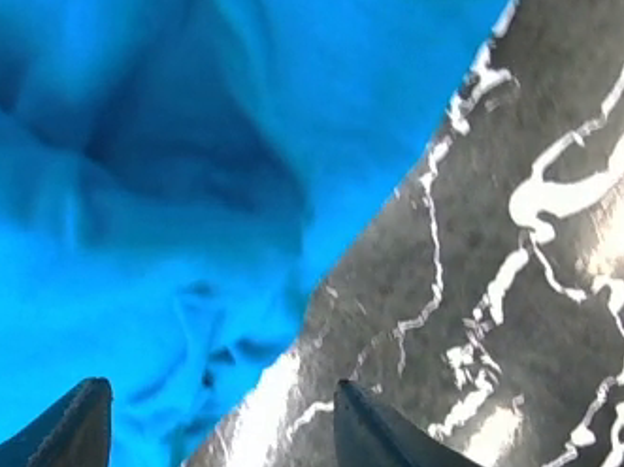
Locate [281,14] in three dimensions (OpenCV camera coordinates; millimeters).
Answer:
(-7, -47, 165)

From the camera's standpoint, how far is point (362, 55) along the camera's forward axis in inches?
6.77

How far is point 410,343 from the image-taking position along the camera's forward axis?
24.2 centimetres

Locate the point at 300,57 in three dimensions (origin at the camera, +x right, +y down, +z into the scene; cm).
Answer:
(-0.3, -3.9, 17.1)

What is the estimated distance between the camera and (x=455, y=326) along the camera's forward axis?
23.7cm

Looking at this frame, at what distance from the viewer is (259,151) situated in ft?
0.630

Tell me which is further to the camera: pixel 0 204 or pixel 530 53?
pixel 530 53

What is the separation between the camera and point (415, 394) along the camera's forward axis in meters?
0.253

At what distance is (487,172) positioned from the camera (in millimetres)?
210

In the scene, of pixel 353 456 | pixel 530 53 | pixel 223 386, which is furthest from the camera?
pixel 223 386

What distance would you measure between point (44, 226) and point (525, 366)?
15.7 centimetres

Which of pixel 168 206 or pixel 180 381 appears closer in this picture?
pixel 168 206

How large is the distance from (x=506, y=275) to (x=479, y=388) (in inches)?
1.78

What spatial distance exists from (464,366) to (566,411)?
0.038m

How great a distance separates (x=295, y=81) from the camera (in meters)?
0.175

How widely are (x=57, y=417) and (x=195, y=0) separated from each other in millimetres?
103

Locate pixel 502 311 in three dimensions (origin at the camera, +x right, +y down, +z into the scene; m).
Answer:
(0.058, 0.024, 0.233)

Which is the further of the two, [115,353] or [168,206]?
[115,353]

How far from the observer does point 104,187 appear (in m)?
0.175

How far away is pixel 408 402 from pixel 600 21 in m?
0.132

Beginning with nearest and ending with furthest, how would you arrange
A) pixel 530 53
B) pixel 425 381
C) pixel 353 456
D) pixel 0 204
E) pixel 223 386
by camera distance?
1. pixel 353 456
2. pixel 0 204
3. pixel 530 53
4. pixel 223 386
5. pixel 425 381

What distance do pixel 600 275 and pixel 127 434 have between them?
0.150 m

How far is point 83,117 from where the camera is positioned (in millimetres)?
190
